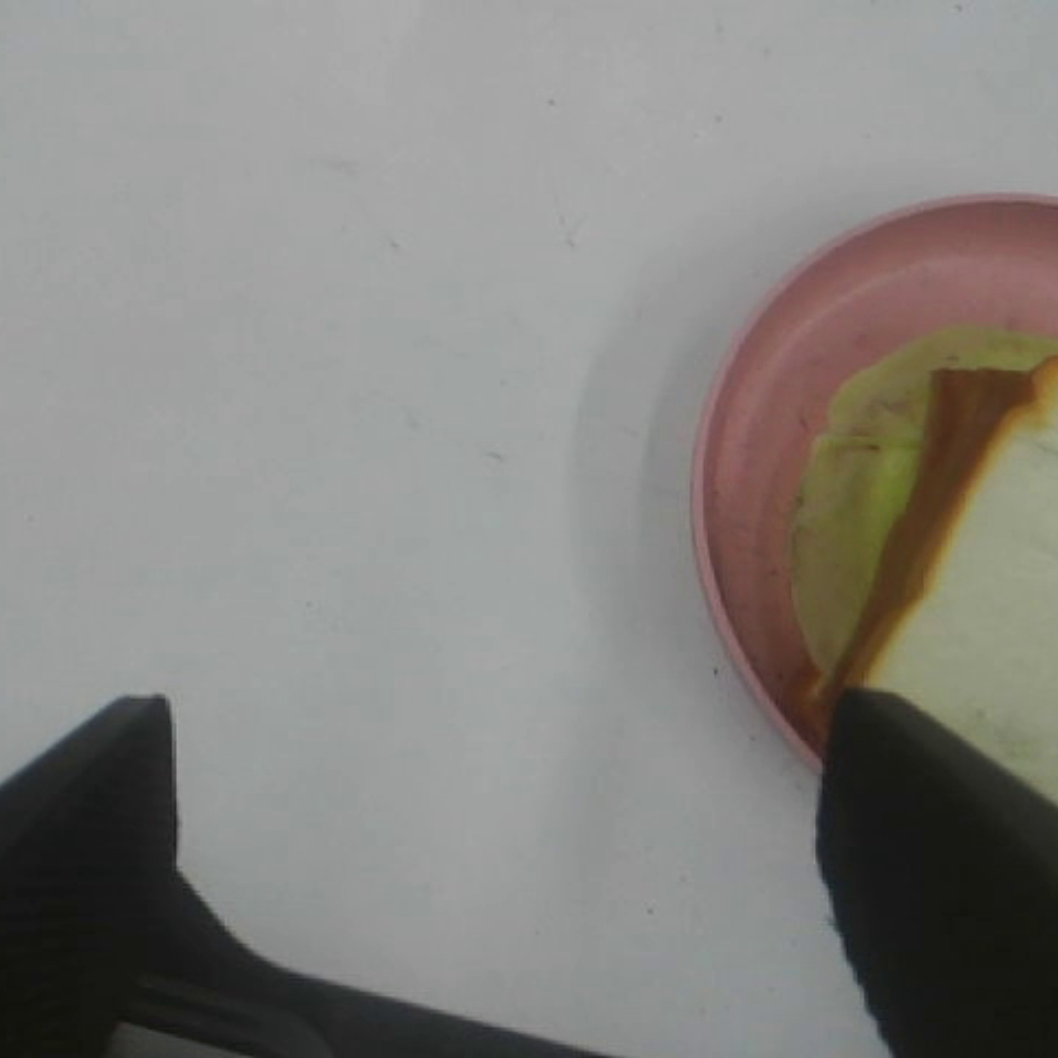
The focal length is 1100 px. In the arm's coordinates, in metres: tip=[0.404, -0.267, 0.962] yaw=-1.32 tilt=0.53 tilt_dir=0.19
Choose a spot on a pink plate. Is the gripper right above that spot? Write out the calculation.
Pink plate: at (1052, 265)
Spot straight below the gripper: (454, 709)
Offset right in the picture ≈ 0.191 m
Offset up in the picture ≈ 0.142 m
Picture right, in the arm's axes = (cos(yaw), sin(yaw)) = (cos(-1.32), sin(-1.32)) = (0.248, -0.969)
Picture up, in the arm's axes = (-sin(yaw), cos(yaw)) = (0.969, 0.248)
Move = offset right × picture right + offset up × picture up = 0.191 × (0.248, -0.969) + 0.142 × (0.969, 0.248) = (0.185, -0.150) m
Goal = tip + move = (0.404, -0.267) + (0.185, -0.150) = (0.589, -0.417) m
Distance to move = √(0.185² + (-0.150)²) = 0.238 m
Lined up (within 0.02 m)? 0.238 ≥ 0.02, so no
